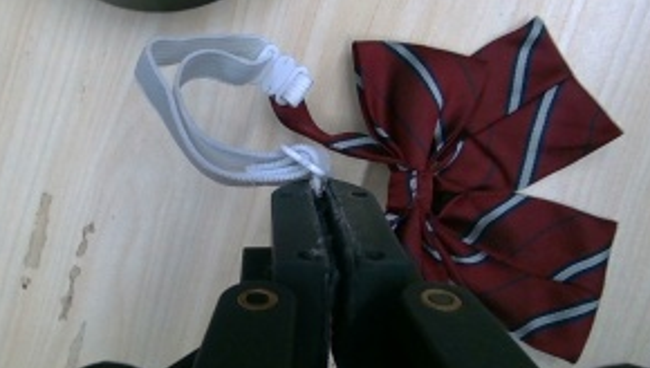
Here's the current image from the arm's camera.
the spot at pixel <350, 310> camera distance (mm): 80
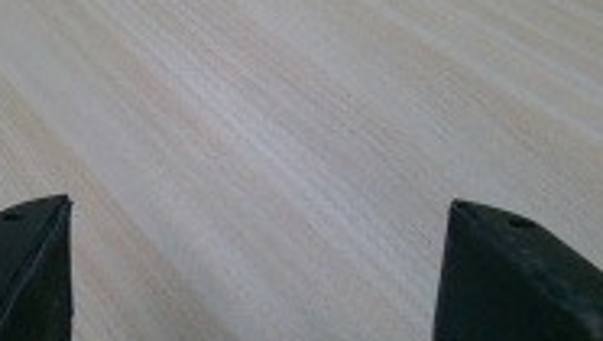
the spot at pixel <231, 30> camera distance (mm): 178
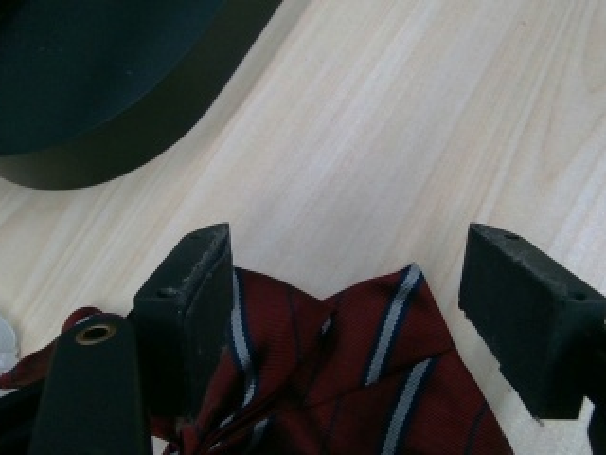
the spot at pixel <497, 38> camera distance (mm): 165
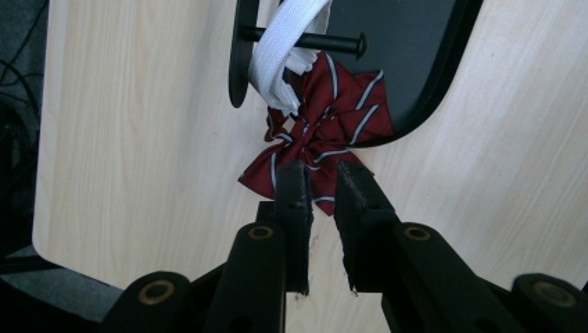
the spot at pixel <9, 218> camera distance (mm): 1076
